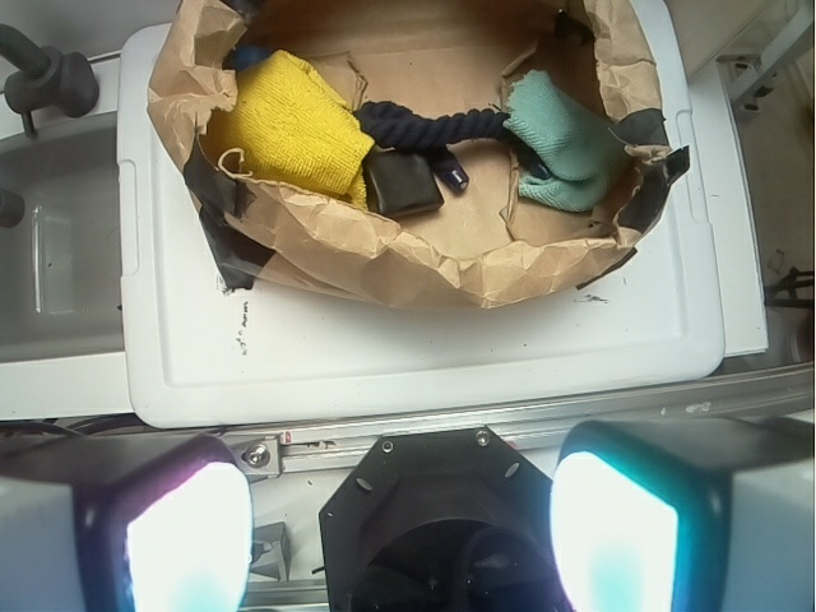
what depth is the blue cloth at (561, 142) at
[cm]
26.0
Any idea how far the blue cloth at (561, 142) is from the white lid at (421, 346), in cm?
15.7
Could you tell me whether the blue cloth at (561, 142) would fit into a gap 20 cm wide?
yes
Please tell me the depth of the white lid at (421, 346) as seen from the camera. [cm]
27.4
